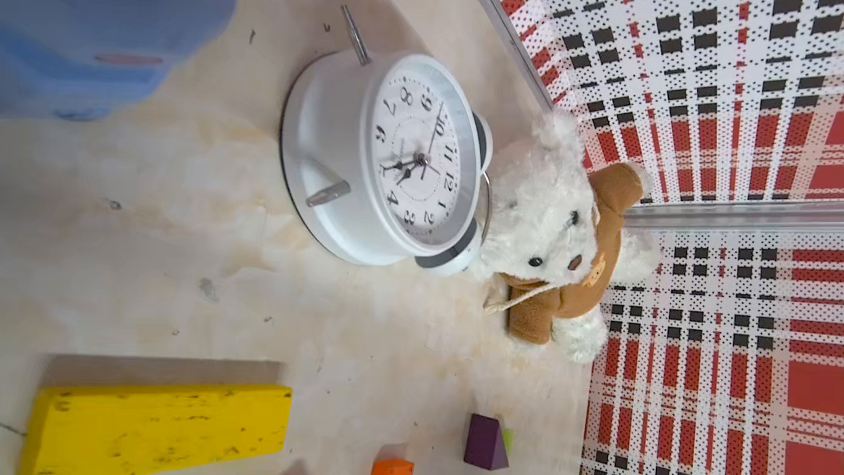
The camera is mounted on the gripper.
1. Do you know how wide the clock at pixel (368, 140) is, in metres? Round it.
0.12 m
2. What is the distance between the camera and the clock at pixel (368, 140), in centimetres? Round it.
19 cm
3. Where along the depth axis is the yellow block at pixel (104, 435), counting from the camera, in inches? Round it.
6 in
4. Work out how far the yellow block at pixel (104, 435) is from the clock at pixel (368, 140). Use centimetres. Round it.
14 cm
